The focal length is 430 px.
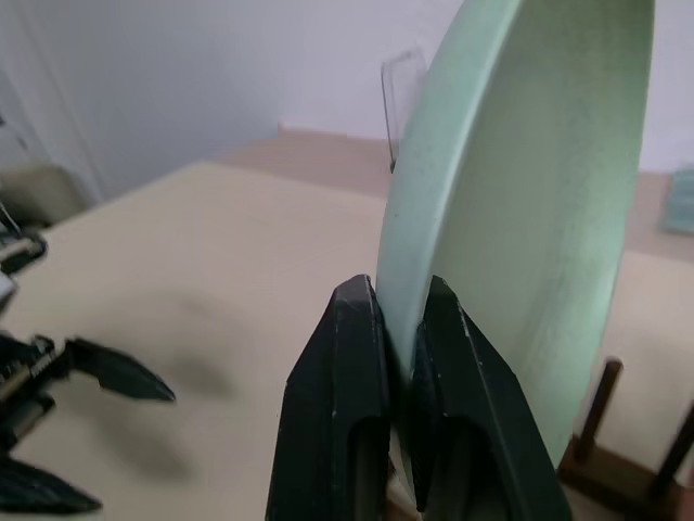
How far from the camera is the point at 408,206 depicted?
0.219 ft

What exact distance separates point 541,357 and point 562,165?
0.264ft

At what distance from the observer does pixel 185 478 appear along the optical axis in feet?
0.914

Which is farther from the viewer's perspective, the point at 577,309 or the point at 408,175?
the point at 577,309

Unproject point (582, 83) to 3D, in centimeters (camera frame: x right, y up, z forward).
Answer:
(8.8, 6.4, 15.5)

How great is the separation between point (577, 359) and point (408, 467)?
0.153 meters

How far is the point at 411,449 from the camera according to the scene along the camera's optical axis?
66mm

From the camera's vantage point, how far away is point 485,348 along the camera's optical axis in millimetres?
65

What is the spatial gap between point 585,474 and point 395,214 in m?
0.240

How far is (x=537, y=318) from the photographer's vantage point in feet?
0.603

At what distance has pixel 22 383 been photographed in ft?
0.750

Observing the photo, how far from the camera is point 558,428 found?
178 mm

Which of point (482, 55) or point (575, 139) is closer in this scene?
point (482, 55)

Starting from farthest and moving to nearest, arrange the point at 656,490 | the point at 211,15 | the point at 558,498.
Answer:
the point at 211,15, the point at 656,490, the point at 558,498

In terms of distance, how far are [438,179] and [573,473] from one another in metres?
0.244

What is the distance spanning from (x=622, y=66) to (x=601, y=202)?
0.056 meters

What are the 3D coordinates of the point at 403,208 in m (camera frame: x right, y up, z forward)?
(0.010, 0.008, 0.068)

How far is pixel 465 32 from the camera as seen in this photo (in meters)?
0.067

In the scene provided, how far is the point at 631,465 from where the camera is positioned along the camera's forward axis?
0.758 ft

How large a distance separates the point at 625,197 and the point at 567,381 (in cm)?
8.5

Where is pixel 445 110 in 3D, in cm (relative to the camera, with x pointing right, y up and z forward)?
(1.6, 2.3, 6.5)

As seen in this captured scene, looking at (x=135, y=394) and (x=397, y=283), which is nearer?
(x=397, y=283)

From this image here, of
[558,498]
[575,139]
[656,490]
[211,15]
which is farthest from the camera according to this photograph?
[211,15]
